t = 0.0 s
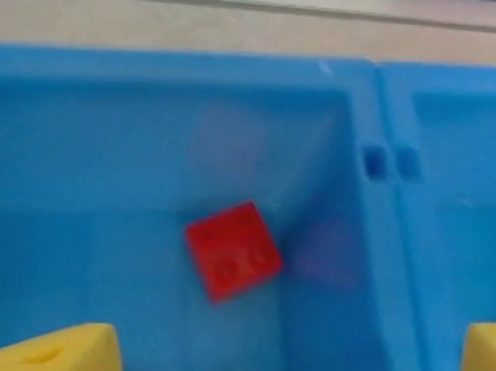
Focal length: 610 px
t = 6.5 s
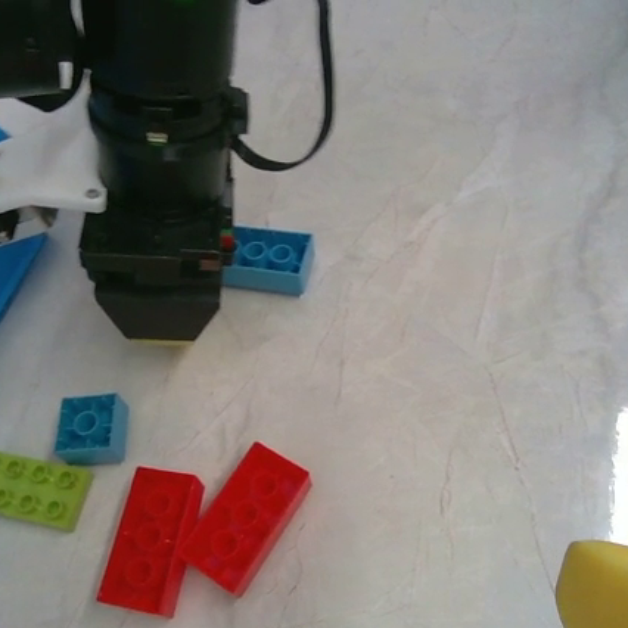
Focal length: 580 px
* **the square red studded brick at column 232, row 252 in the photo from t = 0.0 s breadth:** 3.5 cm
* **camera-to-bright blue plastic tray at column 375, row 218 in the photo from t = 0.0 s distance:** 17.8 cm
